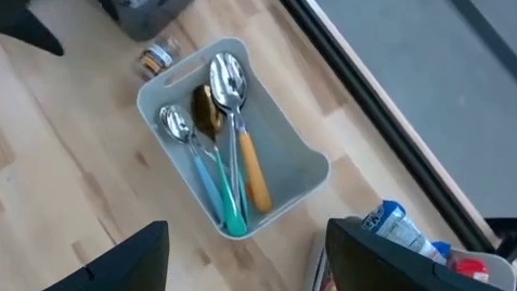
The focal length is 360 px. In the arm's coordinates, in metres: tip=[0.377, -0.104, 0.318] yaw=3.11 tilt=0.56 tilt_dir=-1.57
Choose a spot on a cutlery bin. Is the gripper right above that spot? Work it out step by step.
Cutlery bin: pixel (284, 165)
Where the gripper would land: (235, 249)
Offset right in the image ~ 0.062 m
Offset up in the image ~ 0.103 m
Image right, in the arm's axes = (cos(yaw), sin(yaw)) = (cos(3.11), sin(3.11)) = (-1.000, 0.032)
Image up, in the arm's axes = (-sin(yaw), cos(yaw)) = (-0.032, -1.000)
Move = offset right * image right + offset up * image up = 0.062 * (-1.000, 0.032) + 0.103 * (-0.032, -1.000) = (-0.065, -0.101) m
Goal = tip + move = (0.377, -0.104) + (-0.065, -0.101) = (0.312, -0.205) m
Length of the move = sqrt((-0.065)**2 + (-0.101)**2) = 0.120 m
Lined up (within 0.02 m)? 0.120 >= 0.02, so no
